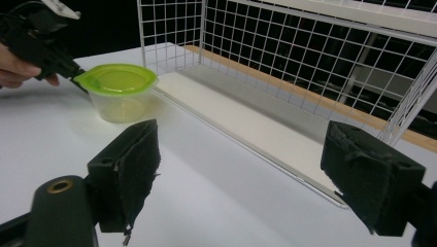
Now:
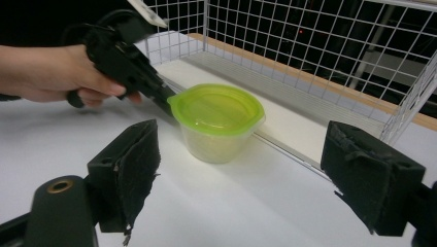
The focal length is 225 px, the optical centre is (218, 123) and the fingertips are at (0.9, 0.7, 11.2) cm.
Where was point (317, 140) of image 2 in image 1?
[310, 156]
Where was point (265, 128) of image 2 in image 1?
[256, 140]
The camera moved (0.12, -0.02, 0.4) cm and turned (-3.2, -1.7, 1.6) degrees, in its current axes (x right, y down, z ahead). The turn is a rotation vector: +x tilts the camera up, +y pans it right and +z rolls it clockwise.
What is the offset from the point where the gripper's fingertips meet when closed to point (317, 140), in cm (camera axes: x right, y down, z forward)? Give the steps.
Same point in image 1: (310, 156)
Lens distortion: small
Corrected for the turn = (310, 156) rotated by (3.2, 1.7, -1.6) degrees = (318, 141)
Shift in x = 318 - 317 = 1 px, too small to triangulate
Estimated depth ≈ 30.3 cm
Right of the camera ≈ 13.5 cm
Down from the camera ≈ 2.3 cm
Offset = (right, down, depth) - fingertips = (13.5, 2.3, 30.3) - (0.9, 0.7, 11.2) = (12.6, 1.6, 19.1) cm
Between the fingers? no
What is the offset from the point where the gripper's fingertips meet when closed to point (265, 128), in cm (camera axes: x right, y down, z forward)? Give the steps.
Same point in image 1: (256, 140)
Lens distortion: small
Corrected for the turn = (256, 140) rotated by (3.2, 1.7, -1.6) degrees = (263, 126)
Shift in x = 263 - 265 = -2 px, too small to triangulate
Estimated depth ≈ 31.7 cm
Right of the camera = (x - centre x) * depth / focal length = (265 - 218) * 31.7 / 225 = 6.6 cm
Down from the camera = (y - centre y) * depth / focal length = (128 - 123) * 31.7 / 225 = 0.7 cm
Offset = (right, down, depth) - fingertips = (6.6, 0.7, 31.7) - (0.9, 0.7, 11.2) = (5.7, 0.0, 20.5) cm
Between the fingers? no
